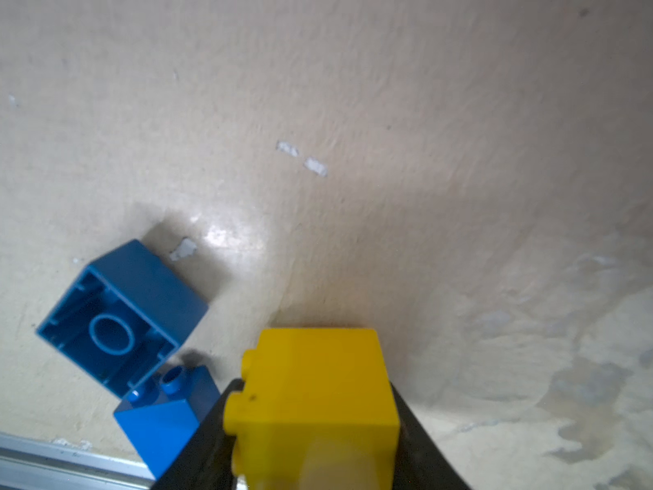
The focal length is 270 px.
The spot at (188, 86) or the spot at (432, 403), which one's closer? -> the spot at (188, 86)
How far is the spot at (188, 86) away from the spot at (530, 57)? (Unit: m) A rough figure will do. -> ~0.09 m
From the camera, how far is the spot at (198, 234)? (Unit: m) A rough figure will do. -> ~0.09 m
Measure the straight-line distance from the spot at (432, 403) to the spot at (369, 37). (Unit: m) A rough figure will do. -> ~0.12 m
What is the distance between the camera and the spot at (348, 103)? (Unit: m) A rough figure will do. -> ~0.08 m
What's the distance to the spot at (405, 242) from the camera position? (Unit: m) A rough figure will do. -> ~0.09 m
